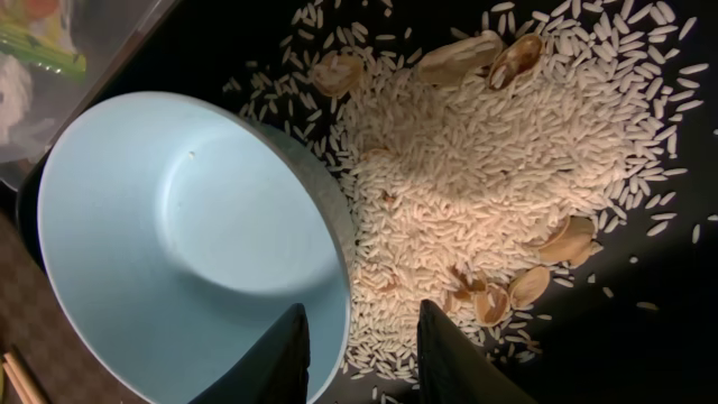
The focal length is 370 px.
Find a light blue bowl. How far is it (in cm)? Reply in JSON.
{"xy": [195, 222], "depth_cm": 16.9}
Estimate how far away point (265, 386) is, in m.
0.057
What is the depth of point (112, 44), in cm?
14.5
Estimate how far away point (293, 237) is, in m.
0.159
